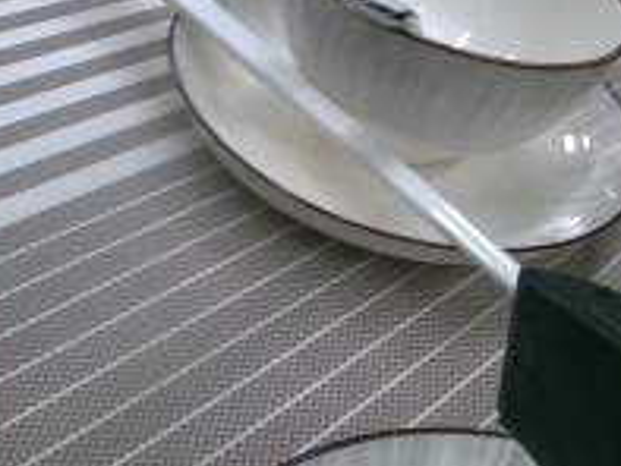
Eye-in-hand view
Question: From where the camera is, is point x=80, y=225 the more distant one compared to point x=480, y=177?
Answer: no

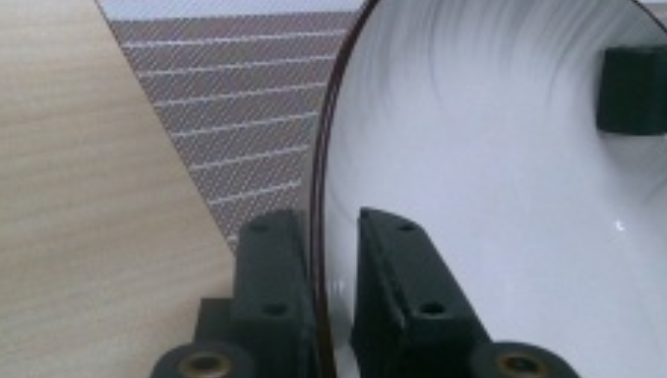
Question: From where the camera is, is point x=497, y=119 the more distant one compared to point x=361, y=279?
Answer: yes

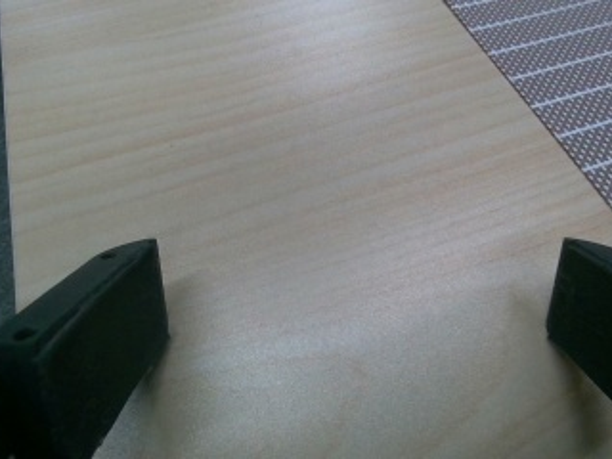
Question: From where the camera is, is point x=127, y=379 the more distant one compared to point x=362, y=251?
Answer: no

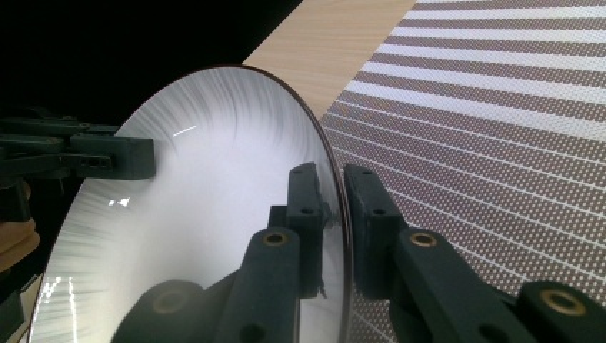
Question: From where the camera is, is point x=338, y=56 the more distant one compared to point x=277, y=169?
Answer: yes

